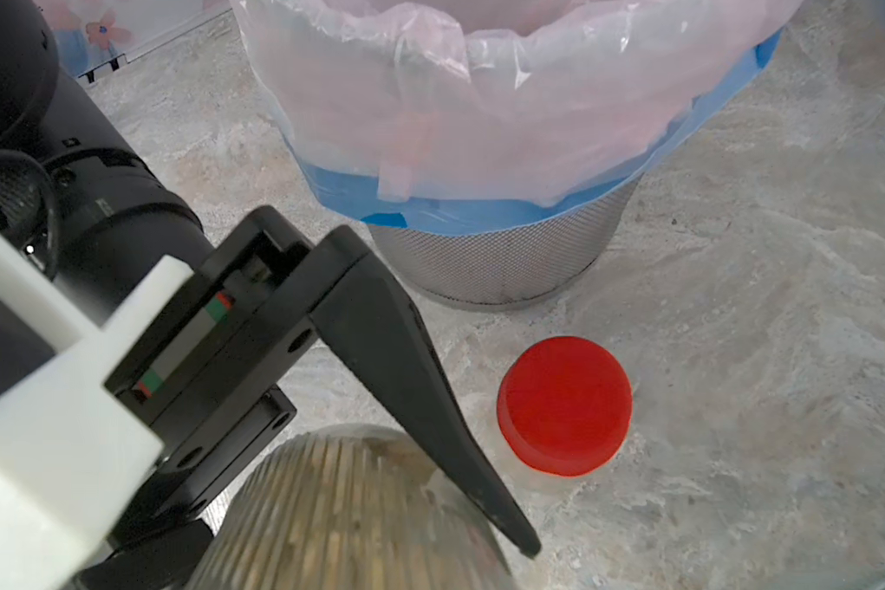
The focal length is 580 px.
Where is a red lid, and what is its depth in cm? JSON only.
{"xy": [562, 399], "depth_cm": 31.7}
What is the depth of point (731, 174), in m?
0.470
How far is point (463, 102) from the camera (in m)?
0.216
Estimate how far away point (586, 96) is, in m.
0.212
